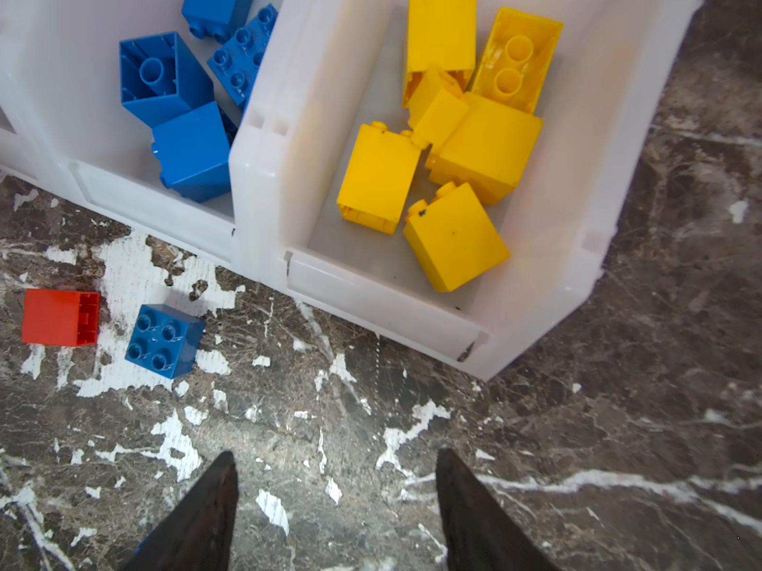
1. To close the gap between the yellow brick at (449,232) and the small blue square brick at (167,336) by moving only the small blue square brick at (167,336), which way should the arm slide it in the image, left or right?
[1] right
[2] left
1
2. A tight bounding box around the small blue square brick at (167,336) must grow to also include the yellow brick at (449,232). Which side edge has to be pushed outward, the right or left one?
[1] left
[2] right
2
